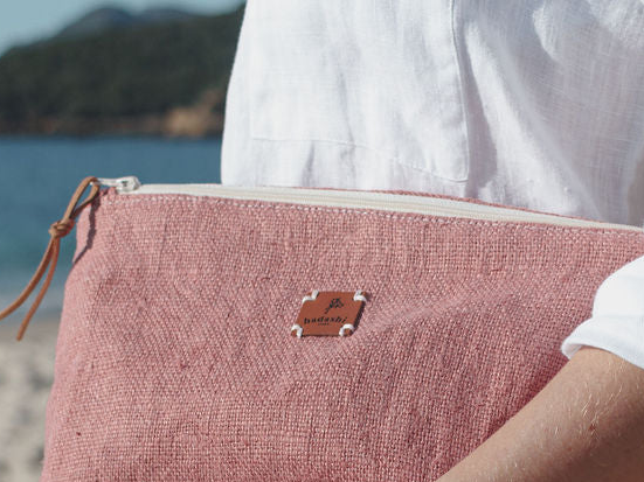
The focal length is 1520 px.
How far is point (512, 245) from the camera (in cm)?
61.8
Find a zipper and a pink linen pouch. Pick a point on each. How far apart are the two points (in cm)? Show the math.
Zipper: at (358, 200), depth ≈ 65.1 cm
Pink linen pouch: at (337, 438), depth ≈ 60.3 cm
Difference in the image plane ≈ 10.1 cm
Depth difference = 65.1 - 60.3 = 4.8 cm
Total distance = sqrt(difference in the image plane^2 + depth difference^2) = sqrt(10.1^2 + 4.8^2) = 11.2 cm
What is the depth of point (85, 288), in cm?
70.4
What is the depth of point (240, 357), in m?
0.640
